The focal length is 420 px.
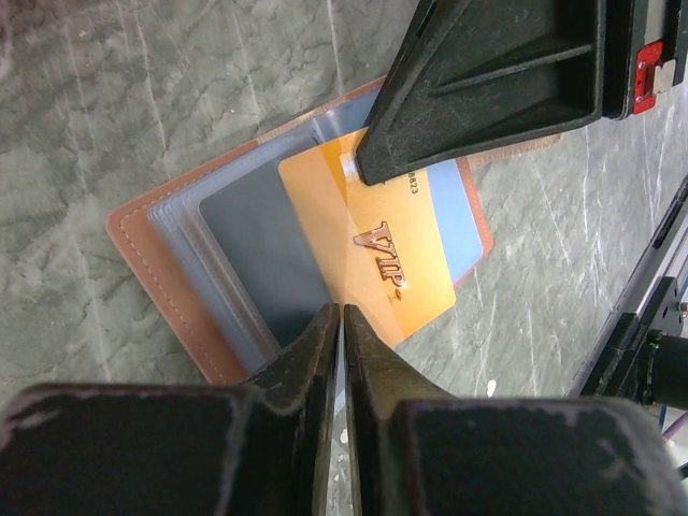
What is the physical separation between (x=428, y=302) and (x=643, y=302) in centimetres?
33.1

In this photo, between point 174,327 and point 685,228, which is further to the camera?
point 685,228

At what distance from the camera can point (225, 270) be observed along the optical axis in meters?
0.132

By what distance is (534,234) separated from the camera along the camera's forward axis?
269mm

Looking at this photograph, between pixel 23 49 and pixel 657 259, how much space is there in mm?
519

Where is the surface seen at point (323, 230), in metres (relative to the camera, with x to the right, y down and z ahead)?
(-0.007, -0.011, 0.148)

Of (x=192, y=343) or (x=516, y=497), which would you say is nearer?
(x=516, y=497)

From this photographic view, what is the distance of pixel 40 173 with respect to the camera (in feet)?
0.369

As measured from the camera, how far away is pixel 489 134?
14.5 centimetres

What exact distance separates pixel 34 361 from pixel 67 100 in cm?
7.2

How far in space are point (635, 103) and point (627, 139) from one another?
282 millimetres

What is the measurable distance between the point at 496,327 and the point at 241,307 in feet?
0.548

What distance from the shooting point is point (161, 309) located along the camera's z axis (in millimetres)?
129

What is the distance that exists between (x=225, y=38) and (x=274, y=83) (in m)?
0.022

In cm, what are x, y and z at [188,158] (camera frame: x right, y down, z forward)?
(-5.0, -3.3, 13.6)

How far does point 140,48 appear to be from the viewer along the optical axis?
4.96 inches

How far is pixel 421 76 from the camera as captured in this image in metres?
0.134

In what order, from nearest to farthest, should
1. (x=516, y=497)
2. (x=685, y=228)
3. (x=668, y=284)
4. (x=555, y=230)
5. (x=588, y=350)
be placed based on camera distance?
(x=516, y=497)
(x=555, y=230)
(x=588, y=350)
(x=668, y=284)
(x=685, y=228)

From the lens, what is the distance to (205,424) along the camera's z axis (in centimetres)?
3.3

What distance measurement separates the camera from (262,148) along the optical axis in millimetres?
138

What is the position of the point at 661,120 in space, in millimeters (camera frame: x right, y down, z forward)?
(315, -138, 411)

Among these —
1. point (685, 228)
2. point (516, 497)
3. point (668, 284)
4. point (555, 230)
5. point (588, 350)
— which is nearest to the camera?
point (516, 497)

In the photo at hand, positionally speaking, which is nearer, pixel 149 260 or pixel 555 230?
pixel 149 260
